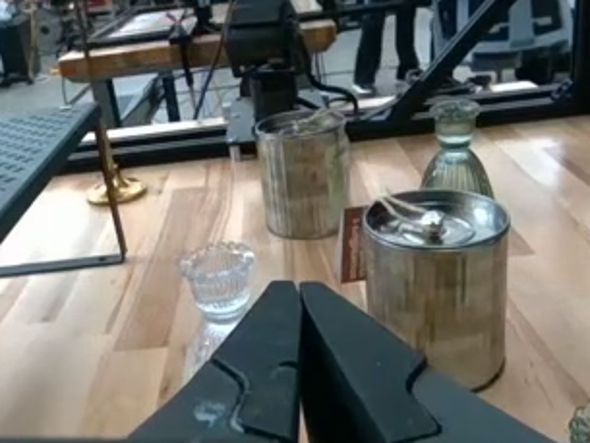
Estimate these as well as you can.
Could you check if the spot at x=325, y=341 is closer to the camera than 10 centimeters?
yes
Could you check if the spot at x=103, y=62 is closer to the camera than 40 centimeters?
no
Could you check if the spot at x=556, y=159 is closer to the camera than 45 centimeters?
no
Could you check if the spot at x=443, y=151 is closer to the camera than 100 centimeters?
yes
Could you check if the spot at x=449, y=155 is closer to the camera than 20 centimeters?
no
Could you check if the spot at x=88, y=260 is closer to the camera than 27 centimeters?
no
